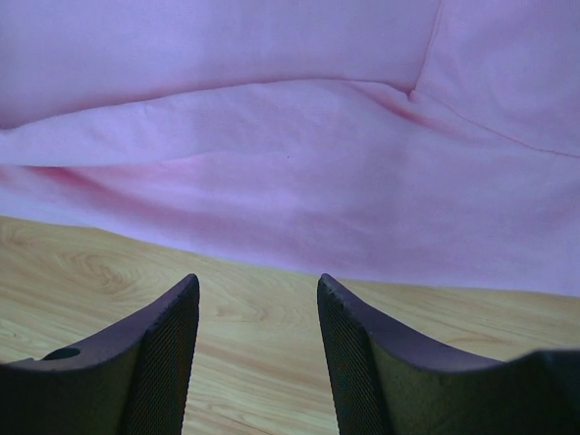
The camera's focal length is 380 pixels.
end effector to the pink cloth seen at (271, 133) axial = 8.5 centimeters
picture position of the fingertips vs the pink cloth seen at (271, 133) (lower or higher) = lower
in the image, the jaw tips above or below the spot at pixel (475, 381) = above
